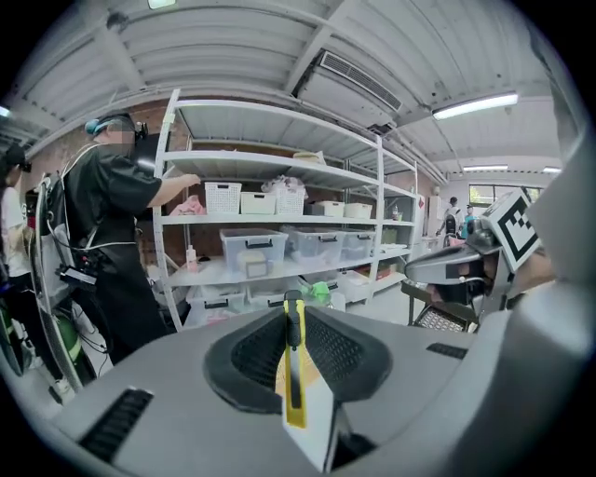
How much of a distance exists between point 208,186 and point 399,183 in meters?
3.167

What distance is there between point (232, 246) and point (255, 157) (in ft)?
1.999

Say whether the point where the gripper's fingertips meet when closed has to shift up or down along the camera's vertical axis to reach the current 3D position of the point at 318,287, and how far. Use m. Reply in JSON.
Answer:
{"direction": "down", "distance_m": 0.333}

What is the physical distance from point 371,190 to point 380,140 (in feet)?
2.009

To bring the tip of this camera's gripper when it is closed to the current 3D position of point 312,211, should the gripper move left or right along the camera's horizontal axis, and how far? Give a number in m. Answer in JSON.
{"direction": "right", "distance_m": 0.130}

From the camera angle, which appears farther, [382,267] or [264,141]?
[382,267]

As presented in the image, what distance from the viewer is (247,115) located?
87.8cm

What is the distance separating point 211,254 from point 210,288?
0.453 metres

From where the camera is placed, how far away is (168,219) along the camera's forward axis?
70.6cm

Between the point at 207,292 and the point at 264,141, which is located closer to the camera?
the point at 207,292

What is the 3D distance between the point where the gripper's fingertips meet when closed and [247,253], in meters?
0.793

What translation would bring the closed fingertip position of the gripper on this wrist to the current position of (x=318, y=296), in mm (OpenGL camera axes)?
(179, -416, -1019)

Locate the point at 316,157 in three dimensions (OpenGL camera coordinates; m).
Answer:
(0.168, 0.686, -1.050)

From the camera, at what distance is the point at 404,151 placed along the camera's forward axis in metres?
2.207

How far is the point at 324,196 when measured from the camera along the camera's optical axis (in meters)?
1.831

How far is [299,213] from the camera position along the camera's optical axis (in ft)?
3.700

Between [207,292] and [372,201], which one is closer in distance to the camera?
[207,292]

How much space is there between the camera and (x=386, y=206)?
2238 mm

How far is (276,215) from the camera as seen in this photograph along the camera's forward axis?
0.978m

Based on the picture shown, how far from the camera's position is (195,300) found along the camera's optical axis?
0.794m

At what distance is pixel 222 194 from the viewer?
0.862 m

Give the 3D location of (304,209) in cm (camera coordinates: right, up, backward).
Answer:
(7.1, 27.4, -118.2)

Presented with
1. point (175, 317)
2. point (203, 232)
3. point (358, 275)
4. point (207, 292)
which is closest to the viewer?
point (175, 317)

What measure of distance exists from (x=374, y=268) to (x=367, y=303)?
18.14 inches

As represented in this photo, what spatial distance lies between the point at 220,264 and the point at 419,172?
5.041 meters

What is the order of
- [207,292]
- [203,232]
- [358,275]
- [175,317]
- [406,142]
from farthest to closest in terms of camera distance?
[406,142], [358,275], [203,232], [207,292], [175,317]

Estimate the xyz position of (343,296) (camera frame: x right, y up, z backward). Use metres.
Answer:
(0.414, -0.487, -1.146)
